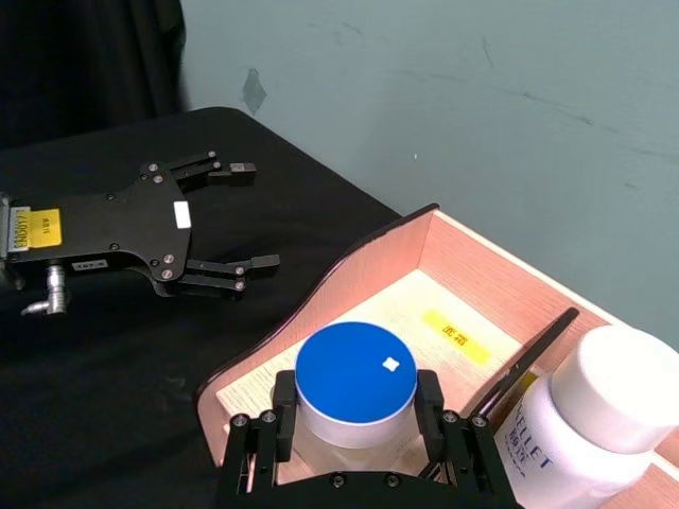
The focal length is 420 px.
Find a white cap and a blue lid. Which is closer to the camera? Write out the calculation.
White cap: at (616, 384), depth ~ 12.8 cm
Blue lid: at (354, 370), depth ~ 15.2 cm
Comparison: 12.8 < 15.2
Answer: white cap
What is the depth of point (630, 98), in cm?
29.8
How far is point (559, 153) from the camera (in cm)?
35.0
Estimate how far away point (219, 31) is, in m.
0.680
